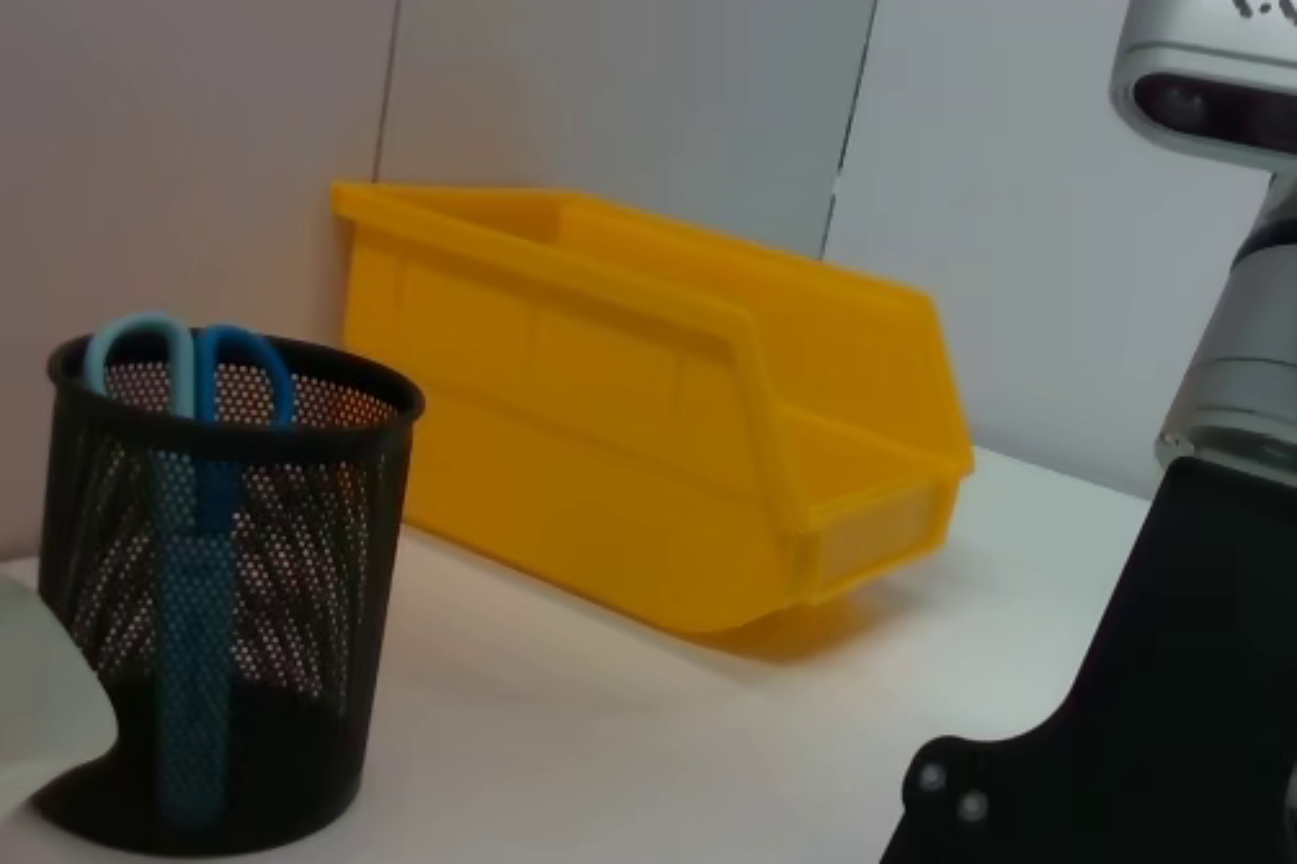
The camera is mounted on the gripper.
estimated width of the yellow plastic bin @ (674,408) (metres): 0.237
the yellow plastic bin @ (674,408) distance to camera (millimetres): 517
